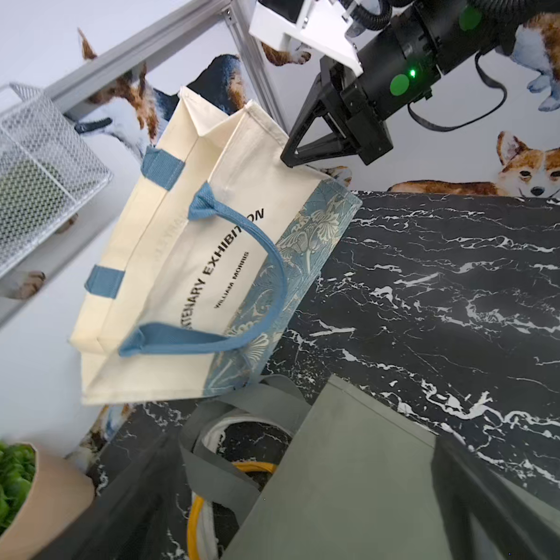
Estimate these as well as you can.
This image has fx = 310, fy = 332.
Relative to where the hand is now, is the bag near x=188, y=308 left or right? left
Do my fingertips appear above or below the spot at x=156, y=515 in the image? above
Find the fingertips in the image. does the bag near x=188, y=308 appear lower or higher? higher
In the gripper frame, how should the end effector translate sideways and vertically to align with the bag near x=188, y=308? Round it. left: 6 in and down: 5 in
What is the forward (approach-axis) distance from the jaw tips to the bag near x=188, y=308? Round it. around 10 in
